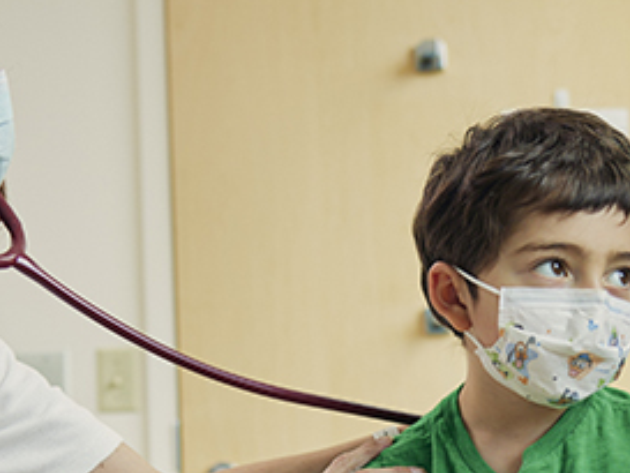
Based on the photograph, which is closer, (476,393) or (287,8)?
(476,393)

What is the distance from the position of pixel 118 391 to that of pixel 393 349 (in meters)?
0.57

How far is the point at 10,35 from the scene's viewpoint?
9.52 feet

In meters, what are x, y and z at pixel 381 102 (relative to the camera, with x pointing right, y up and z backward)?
(0.14, 0.27, -2.79)

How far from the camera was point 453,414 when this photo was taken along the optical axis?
4.45 ft

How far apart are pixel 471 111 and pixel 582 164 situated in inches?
61.0

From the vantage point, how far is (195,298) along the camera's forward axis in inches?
110

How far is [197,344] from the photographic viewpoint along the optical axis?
2781 mm

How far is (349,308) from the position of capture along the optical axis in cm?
277

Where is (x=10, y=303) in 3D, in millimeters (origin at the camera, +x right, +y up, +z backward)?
(-619, -136, -2854)

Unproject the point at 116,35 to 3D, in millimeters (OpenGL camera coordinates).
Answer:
(-410, 418, -2880)

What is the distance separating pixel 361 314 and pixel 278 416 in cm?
26

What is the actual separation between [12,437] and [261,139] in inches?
52.8

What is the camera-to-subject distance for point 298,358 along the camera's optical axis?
2.76 metres

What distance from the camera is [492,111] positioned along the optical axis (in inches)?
109

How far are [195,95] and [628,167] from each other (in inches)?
65.5

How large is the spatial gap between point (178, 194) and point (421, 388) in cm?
63

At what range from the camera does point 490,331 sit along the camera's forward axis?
127 cm

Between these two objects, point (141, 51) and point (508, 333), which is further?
point (141, 51)

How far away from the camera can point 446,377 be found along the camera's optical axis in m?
2.72

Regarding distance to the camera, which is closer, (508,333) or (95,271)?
(508,333)
